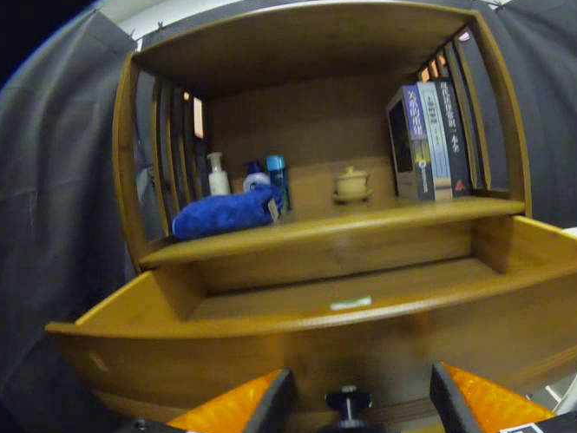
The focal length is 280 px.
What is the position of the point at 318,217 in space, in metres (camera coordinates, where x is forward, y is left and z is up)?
(0.450, -0.046, -0.001)

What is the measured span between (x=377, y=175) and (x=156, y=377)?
650 millimetres

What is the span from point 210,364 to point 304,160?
0.609 metres

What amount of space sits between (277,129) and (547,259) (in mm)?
649

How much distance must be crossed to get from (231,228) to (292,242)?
6.58 inches

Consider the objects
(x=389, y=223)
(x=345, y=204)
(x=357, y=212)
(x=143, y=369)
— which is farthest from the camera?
(x=345, y=204)

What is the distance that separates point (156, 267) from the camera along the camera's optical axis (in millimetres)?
393

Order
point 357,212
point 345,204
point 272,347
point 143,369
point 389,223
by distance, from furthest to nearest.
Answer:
point 345,204 → point 357,212 → point 389,223 → point 143,369 → point 272,347

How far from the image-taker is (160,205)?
1.545ft

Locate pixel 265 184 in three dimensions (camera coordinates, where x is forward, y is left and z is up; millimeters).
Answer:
(588, 49, 77)

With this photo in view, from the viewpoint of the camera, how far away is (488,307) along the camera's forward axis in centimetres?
11.6

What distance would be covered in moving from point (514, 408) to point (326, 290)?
35.3 cm

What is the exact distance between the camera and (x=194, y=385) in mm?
153

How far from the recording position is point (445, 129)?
438mm

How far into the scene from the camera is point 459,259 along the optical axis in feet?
1.366

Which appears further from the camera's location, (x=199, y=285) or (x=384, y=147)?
(x=384, y=147)

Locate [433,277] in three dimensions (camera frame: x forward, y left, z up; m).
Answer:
(0.372, -0.213, -0.101)

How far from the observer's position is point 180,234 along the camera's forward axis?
49.3cm

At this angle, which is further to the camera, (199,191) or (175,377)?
(199,191)

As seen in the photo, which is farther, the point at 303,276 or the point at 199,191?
the point at 199,191

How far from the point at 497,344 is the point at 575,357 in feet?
0.345

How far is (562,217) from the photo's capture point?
71.7 cm

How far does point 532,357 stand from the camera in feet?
0.378
